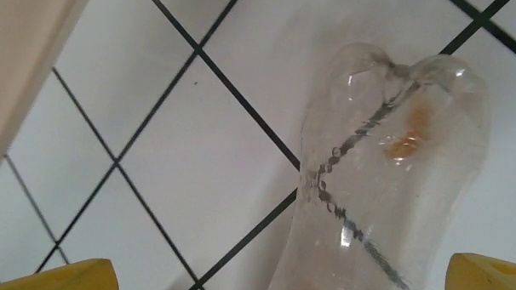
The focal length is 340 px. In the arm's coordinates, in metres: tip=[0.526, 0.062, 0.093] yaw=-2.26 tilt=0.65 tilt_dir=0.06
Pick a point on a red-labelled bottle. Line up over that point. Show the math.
Red-labelled bottle: pixel (375, 199)
Spot straight below the gripper: (351, 221)
Error right in the image: about 0.011 m
Error up in the image: about 0.012 m
Image right, in the arm's axes = (cos(yaw), sin(yaw)) = (cos(-2.26), sin(-2.26)) = (-0.636, -0.772)
Image up, in the arm's axes = (-sin(yaw), cos(yaw)) = (0.772, -0.636)
Move = error right * image right + error up * image up = 0.011 * (-0.636, -0.772) + 0.012 * (0.772, -0.636) = (0.002, -0.016) m
New position = tip + move = (0.526, 0.062) + (0.002, -0.016) = (0.528, 0.046) m
Length of the move = sqrt(0.002^2 + (-0.016)^2) = 0.016 m
Lined up before moving (within 0.02 m)? 0.016 < 0.02, so yes
